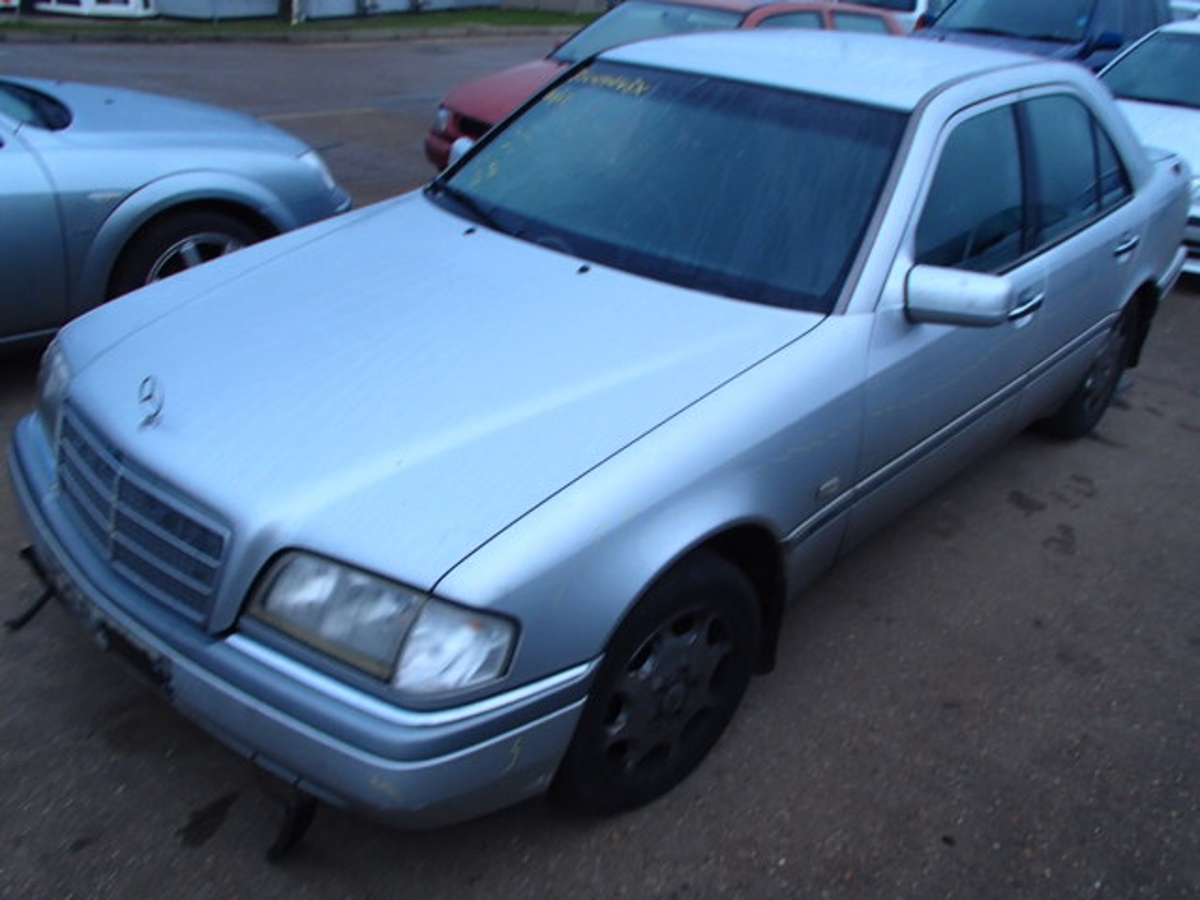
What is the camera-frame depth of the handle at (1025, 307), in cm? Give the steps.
Opposite edges: (1007, 316), (1044, 300)
True size across the line of sight ≈ 11.2 cm
Size in the image = √((1044 - 1007)² + (316 - 300)²) = 40 px
Focal length ≈ 970 px
Distance = focal length · true size / size in the image = 970 · 11.2 / 40 = 271.6 cm
